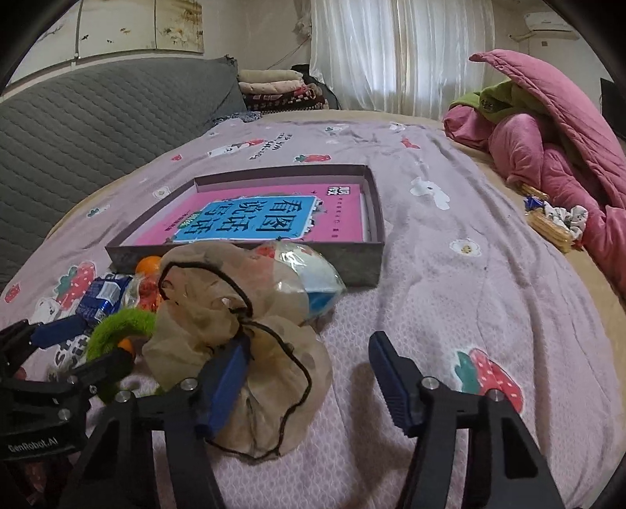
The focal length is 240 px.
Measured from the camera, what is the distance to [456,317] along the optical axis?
150 millimetres

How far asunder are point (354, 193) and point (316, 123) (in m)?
0.635

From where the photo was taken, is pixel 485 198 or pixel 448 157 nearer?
pixel 485 198

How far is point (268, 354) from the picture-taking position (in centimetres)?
10.7

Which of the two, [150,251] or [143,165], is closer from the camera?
[150,251]

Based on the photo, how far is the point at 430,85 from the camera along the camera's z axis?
1.791m

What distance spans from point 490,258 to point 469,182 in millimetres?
231

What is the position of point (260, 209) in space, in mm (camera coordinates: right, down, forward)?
(-63, -81, 290)

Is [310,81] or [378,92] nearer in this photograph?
[310,81]

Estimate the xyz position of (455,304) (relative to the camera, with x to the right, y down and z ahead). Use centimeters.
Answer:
(11.2, 2.3, 16.1)

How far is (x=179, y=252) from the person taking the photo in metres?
0.100

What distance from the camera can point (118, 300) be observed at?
17.4 centimetres

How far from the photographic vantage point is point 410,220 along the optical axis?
24.7 centimetres

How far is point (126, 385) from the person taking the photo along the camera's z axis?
12.3 centimetres

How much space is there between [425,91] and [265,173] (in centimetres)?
273.7

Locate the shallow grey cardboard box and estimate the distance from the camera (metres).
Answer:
(360, 264), 0.171 metres

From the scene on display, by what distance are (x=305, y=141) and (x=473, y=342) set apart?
24.20 inches

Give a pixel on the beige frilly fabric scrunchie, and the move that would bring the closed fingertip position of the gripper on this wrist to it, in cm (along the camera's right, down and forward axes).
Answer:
[272, 379], offset (-1.9, 1.4, -2.2)

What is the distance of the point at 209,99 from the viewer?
1.098m
